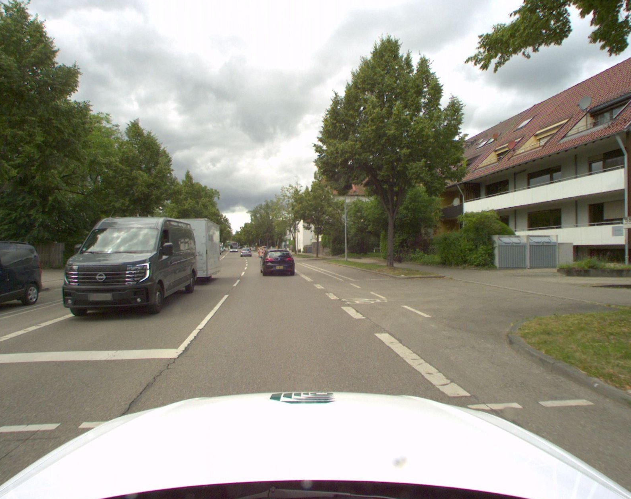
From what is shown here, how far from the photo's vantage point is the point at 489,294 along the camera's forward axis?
11.8m

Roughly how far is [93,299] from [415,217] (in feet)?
75.5

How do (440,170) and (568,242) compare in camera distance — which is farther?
(568,242)

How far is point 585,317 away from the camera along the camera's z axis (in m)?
7.32

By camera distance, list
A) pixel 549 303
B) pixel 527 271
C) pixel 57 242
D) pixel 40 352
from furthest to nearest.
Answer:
pixel 57 242 → pixel 527 271 → pixel 549 303 → pixel 40 352

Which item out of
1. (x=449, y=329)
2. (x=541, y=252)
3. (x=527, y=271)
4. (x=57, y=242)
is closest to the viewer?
(x=449, y=329)

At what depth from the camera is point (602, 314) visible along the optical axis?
24.5ft

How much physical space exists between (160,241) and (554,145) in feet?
79.5

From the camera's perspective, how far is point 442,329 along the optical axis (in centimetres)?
710

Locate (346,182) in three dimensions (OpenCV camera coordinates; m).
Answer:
(1.66, -3.57, 21.06)

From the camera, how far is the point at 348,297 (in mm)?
11704

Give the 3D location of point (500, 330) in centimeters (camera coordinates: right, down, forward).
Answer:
(322, 139, 696)

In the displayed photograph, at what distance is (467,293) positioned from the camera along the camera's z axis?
39.5 feet

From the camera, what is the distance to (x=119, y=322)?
8119 millimetres

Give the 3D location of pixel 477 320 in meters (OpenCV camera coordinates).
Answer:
(3.22, 1.39, 7.93)

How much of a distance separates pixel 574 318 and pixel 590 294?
195 inches

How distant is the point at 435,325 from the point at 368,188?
18578mm

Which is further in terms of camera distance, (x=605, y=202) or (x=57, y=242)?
(x=57, y=242)

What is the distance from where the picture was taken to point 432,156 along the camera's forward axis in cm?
1984

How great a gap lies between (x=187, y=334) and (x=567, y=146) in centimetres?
2427

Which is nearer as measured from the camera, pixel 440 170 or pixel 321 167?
pixel 440 170

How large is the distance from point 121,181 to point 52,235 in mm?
6143

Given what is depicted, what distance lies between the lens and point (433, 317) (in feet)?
27.0
